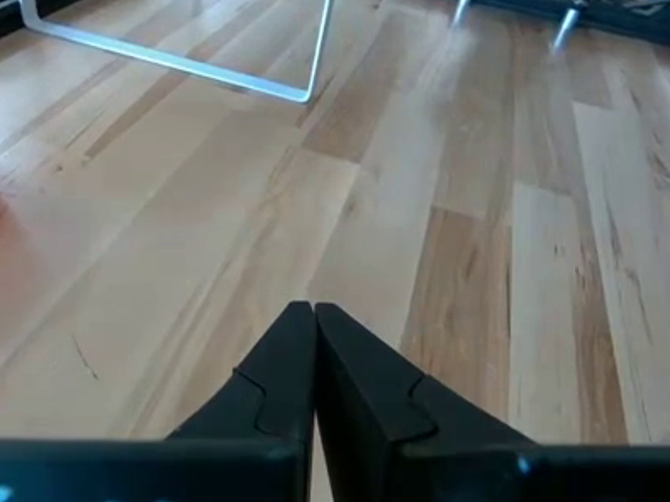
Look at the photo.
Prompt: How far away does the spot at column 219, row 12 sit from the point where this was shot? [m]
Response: 0.448 m.

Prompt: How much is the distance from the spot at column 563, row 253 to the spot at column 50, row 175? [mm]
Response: 259 mm.

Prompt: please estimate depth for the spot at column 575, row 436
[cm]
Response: 21.0 cm.

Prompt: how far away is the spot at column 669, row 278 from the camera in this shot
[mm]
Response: 290 mm.

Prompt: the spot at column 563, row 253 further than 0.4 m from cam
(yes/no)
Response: No.

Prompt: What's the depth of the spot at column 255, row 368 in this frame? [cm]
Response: 7.5 cm.

